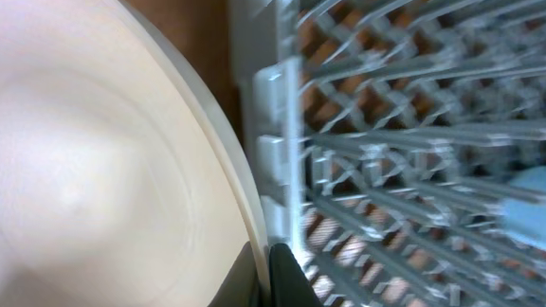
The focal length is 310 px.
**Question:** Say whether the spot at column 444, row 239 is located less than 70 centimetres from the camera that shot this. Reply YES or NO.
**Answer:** YES

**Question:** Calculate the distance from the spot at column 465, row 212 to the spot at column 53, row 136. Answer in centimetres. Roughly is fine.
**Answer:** About 36 centimetres apart.

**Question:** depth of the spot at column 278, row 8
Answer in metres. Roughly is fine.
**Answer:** 0.15 metres, roughly.

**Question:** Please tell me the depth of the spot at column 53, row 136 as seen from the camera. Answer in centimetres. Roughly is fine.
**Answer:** About 12 centimetres from the camera.

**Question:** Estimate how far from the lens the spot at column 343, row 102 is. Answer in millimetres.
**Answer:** Roughly 278 millimetres from the viewpoint.

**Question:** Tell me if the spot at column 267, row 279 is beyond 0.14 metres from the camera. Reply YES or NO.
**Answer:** NO

